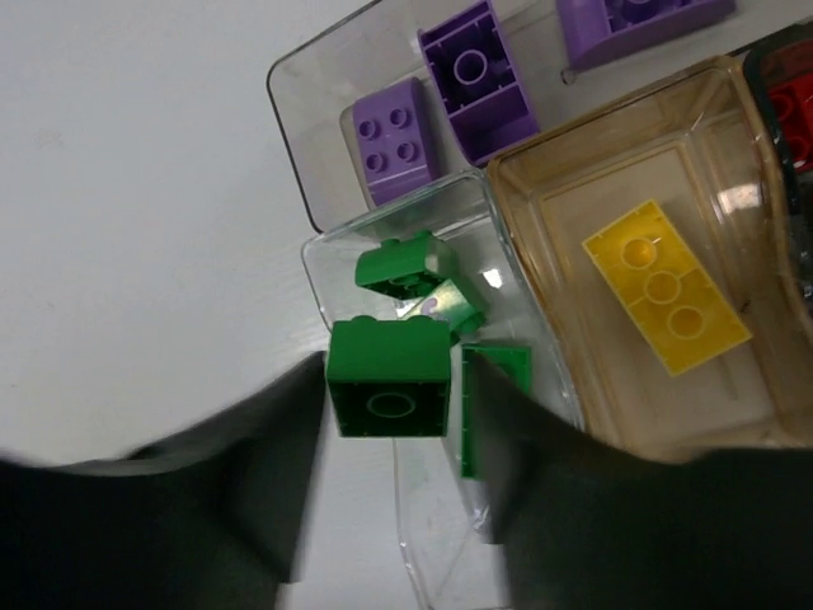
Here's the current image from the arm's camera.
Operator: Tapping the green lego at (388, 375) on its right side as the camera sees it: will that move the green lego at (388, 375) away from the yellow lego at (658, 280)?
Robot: yes
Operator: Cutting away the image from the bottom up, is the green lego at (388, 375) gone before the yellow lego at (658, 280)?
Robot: yes
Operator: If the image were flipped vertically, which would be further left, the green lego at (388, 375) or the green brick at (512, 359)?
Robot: the green lego
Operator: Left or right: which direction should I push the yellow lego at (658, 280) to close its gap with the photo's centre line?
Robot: left
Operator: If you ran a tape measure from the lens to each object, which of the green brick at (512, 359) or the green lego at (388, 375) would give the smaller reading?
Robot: the green lego
